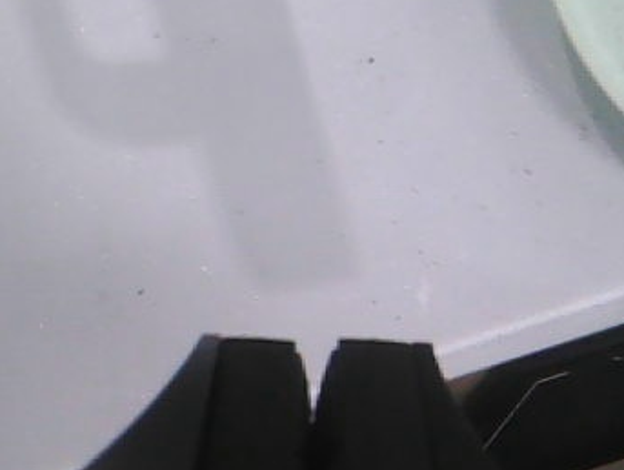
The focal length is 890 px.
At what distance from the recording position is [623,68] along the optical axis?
10.31 inches

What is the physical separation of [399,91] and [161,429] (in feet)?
0.66

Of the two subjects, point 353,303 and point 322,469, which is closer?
point 322,469

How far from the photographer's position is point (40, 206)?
0.29 metres

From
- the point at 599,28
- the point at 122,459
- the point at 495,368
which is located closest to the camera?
the point at 122,459

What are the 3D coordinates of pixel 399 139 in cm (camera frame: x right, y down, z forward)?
(2.7, -3.0, 27.6)

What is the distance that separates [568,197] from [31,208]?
16.9 cm

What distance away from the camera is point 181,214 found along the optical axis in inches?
11.17

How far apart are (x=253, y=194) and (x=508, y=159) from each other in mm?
80

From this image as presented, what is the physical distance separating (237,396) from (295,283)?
0.585 ft

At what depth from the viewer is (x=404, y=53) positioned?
0.906ft

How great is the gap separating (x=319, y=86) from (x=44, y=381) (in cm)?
12.8

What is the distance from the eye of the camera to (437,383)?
104mm

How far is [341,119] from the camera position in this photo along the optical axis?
10.94 inches

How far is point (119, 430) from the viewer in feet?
0.93

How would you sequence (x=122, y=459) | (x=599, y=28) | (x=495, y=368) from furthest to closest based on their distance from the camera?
(x=495, y=368) > (x=599, y=28) > (x=122, y=459)

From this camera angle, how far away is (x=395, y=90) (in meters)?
0.28

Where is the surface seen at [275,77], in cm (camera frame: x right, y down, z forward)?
(-1.2, -5.0, 28.1)

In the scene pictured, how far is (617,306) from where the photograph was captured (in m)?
0.27

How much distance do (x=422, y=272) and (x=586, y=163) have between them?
0.194 feet

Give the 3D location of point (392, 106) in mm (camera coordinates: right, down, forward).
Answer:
(25, -40, 276)

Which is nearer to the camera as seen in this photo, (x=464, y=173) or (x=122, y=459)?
(x=122, y=459)

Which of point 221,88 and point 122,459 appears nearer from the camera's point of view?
point 122,459
